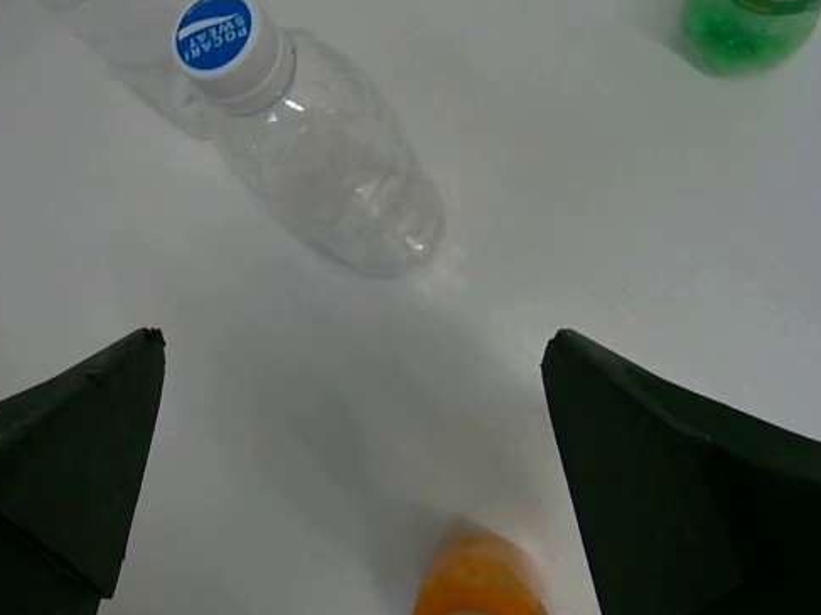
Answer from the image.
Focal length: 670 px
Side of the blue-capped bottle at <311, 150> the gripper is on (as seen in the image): right
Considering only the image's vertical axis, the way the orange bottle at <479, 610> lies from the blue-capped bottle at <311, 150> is down.
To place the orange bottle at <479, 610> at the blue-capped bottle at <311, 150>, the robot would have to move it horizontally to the left in the image.
